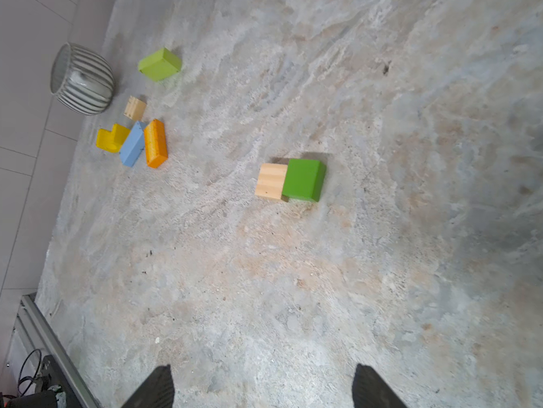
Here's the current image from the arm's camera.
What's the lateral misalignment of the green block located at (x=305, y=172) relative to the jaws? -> 4cm to the right.
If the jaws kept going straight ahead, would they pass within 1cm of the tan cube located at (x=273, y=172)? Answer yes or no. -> No.
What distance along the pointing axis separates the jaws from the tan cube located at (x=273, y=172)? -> 18cm.
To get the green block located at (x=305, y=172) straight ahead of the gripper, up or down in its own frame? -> Up.
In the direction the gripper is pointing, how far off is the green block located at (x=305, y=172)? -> 16cm.
